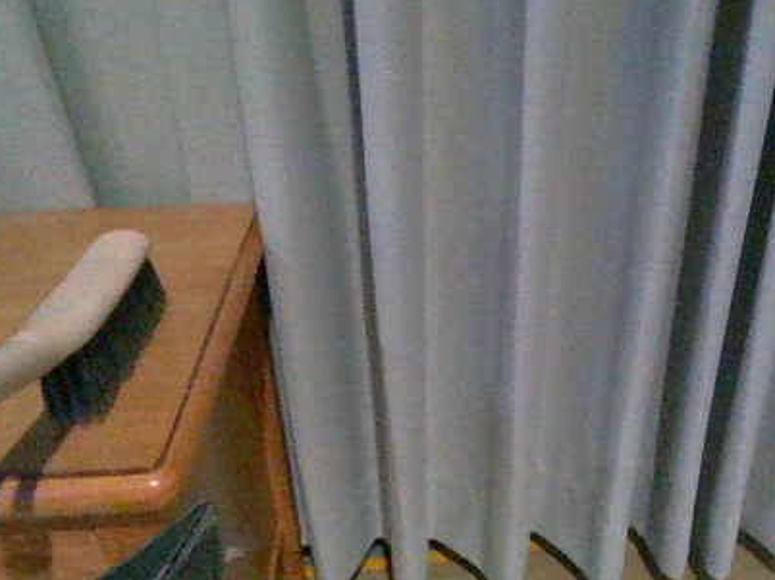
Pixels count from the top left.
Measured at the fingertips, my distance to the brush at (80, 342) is 15.4 inches.
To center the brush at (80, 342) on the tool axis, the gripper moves 8.8 inches left and 5.2 inches down.
